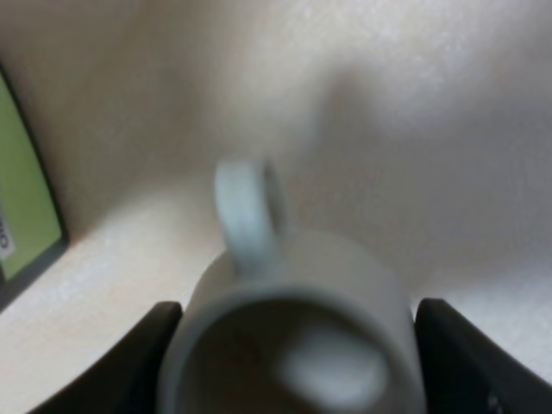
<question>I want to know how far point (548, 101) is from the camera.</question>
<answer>Somewhere near 14.6 centimetres.</answer>
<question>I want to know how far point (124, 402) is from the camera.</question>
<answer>Somewhere near 7.9 centimetres.</answer>
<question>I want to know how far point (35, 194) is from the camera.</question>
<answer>Somewhere near 13.2 centimetres.</answer>
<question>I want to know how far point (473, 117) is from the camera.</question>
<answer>Somewhere near 14.7 centimetres.</answer>
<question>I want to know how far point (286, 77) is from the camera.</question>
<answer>Somewhere near 14.2 centimetres.</answer>
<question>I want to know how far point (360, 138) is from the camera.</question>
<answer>Somewhere near 14.7 centimetres.</answer>
